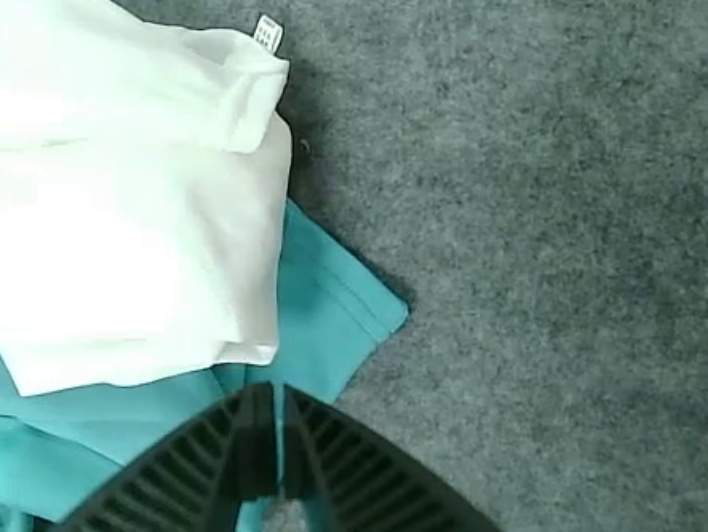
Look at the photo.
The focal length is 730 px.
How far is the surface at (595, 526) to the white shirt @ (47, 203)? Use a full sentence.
The vector from the surface at (595, 526) to the white shirt @ (47, 203) has a length of 22.1 cm.
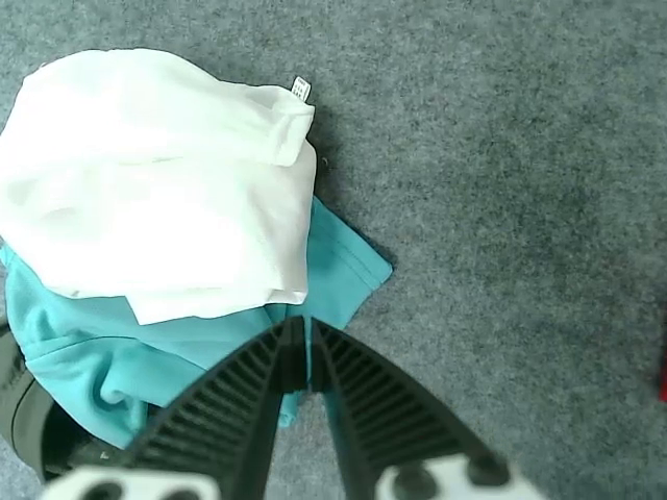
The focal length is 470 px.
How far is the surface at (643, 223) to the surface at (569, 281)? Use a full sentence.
The vector from the surface at (643, 223) to the surface at (569, 281) has a length of 5.0 cm.
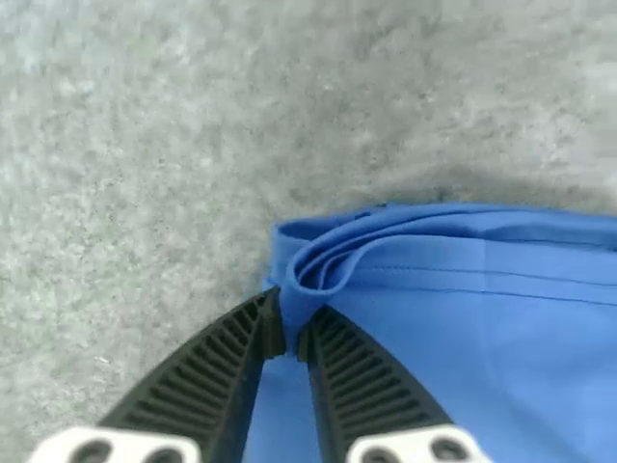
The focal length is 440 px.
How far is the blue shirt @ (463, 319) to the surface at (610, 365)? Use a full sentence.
The vector from the blue shirt @ (463, 319) to the surface at (610, 365) has a length of 5.2 cm.
